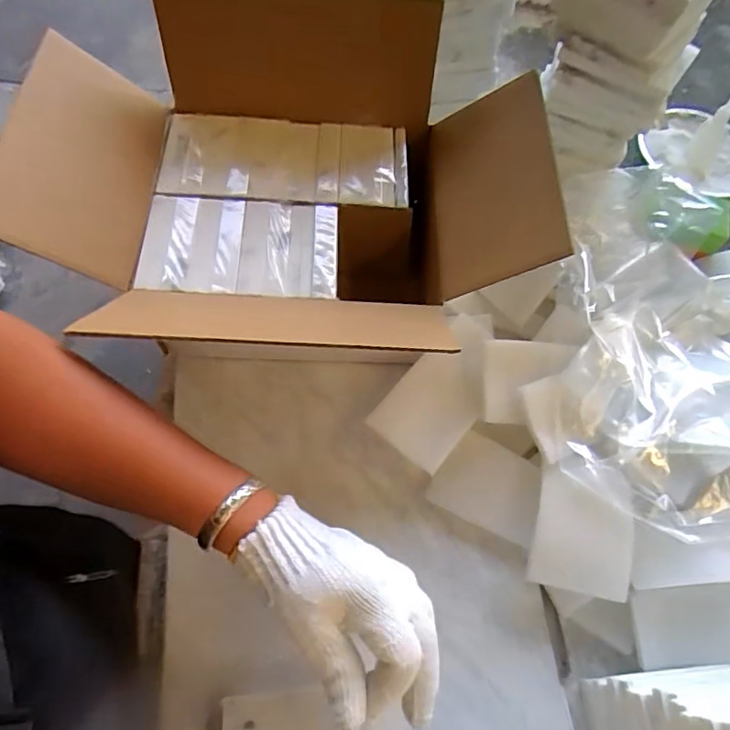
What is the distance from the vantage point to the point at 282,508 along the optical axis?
13.72 inches

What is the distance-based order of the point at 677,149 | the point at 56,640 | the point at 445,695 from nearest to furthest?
1. the point at 56,640
2. the point at 445,695
3. the point at 677,149

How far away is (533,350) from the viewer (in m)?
0.486

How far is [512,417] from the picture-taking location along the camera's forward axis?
469 mm

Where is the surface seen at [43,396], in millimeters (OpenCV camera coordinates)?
(-188, 18, 324)

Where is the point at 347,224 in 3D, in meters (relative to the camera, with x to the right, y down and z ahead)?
(-0.016, -0.135, 0.520)

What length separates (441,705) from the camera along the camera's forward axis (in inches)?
16.14

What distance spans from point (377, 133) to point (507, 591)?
1.451ft

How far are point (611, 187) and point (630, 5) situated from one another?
0.175m

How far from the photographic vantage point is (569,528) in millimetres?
432

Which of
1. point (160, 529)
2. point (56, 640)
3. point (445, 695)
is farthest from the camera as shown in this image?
point (160, 529)

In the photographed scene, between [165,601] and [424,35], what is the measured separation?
531 mm

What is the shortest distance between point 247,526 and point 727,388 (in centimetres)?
43.5

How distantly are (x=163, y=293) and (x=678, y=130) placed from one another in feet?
2.162

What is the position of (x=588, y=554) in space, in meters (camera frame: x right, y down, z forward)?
(0.179, 0.151, 0.425)

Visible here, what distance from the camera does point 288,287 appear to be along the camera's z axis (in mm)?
456

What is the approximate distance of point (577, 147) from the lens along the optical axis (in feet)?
1.822

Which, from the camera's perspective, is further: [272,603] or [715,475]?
[715,475]

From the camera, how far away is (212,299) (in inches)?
17.56

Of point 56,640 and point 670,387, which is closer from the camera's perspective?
point 56,640

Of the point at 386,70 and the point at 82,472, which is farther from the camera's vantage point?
the point at 386,70

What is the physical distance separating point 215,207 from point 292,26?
6.83 inches

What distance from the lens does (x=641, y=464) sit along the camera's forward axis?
17.22 inches
